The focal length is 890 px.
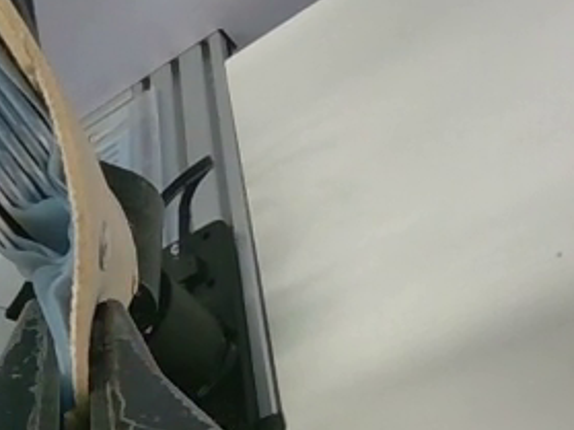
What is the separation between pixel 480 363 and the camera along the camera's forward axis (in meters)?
0.428

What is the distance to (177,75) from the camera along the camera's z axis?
720mm

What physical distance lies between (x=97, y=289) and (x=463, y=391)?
12.47 inches

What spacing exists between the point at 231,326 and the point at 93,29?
0.319m

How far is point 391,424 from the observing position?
1.421 ft

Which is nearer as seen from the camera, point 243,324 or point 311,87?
point 243,324

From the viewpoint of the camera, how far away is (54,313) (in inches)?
4.98

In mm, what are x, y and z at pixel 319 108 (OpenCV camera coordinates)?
(18, -70, 599)

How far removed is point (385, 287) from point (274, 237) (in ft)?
0.294

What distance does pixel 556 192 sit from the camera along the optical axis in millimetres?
464

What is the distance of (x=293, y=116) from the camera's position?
607 mm

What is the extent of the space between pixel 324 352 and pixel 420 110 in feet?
0.525

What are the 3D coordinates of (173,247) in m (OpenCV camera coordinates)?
(-0.074, 0.021, 0.573)

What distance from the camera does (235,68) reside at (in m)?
0.680

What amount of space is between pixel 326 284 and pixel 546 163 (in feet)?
0.412

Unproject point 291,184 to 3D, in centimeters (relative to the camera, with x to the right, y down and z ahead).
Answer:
(0.0, -1.9, 56.9)

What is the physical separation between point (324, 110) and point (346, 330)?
0.568ft

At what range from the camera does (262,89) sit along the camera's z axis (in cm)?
64.4

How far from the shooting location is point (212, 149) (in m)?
0.633
